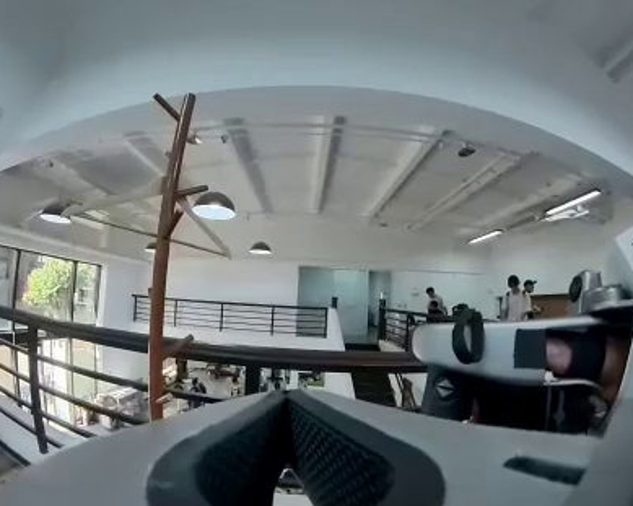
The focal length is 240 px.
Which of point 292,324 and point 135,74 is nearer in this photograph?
point 135,74

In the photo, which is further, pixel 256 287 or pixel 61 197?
pixel 256 287

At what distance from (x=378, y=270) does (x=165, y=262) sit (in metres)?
6.643

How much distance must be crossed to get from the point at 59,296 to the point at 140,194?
629.9 cm

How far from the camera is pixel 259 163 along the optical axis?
4.422m

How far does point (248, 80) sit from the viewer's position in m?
1.053

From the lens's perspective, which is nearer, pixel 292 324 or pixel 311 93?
pixel 311 93

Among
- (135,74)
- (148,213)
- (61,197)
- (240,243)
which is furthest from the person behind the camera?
(240,243)

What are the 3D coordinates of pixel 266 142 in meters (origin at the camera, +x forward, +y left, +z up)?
(3.827, 0.791, 1.838)

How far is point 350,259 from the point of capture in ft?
21.529

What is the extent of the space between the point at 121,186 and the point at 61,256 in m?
2.139

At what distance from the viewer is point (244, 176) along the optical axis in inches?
182.08

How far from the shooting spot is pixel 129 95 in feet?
3.367

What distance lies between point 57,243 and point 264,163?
4590 millimetres

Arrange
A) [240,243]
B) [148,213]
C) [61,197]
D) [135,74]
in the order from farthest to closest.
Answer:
[240,243]
[148,213]
[61,197]
[135,74]

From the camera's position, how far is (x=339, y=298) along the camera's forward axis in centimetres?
668.0

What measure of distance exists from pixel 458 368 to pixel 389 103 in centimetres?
135.8

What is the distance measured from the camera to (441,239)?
22.843ft

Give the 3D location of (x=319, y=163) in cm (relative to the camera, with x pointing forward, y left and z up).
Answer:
(445.7, -8.2, 165.7)

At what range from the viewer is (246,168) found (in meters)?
4.367

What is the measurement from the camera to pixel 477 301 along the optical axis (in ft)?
22.663

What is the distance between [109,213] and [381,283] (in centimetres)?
694.8

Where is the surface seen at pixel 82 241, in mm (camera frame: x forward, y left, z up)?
(3794, 4864, 335)
